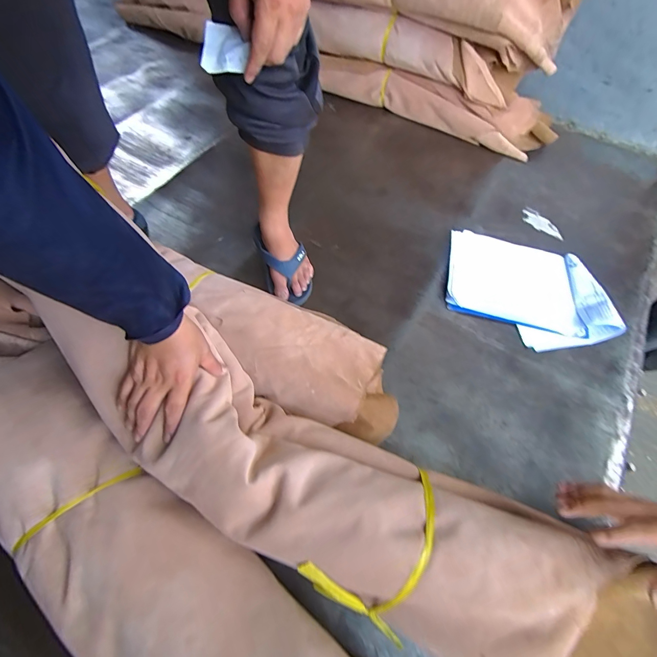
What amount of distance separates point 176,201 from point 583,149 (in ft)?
4.029

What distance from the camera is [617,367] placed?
0.687m

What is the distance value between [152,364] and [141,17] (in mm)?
1582

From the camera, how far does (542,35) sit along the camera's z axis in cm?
85.3

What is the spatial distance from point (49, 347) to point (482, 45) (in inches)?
49.06

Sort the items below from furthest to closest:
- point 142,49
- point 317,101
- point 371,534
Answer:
point 142,49 > point 317,101 > point 371,534

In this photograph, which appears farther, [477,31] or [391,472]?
[477,31]

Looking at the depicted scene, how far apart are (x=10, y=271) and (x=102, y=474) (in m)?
0.307

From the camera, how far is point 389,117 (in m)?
1.076

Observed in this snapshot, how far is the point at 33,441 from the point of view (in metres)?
0.432

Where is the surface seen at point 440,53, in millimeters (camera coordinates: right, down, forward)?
(302, -744, 905)

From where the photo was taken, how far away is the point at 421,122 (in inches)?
40.76

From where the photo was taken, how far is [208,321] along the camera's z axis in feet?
1.791

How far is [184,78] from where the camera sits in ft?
3.778

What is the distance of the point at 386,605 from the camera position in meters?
0.404

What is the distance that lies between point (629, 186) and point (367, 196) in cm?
76.1

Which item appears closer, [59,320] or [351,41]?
[59,320]

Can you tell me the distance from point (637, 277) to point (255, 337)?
0.902 metres

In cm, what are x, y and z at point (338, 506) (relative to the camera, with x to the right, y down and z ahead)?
(1.2, 20.9, 39.3)

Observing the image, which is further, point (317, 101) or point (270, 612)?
point (317, 101)

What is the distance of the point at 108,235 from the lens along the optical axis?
30.0cm

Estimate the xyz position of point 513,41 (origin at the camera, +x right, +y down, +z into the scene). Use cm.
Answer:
(46.0, -71.4, 83.3)

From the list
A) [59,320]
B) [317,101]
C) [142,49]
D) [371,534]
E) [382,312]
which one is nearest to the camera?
[371,534]
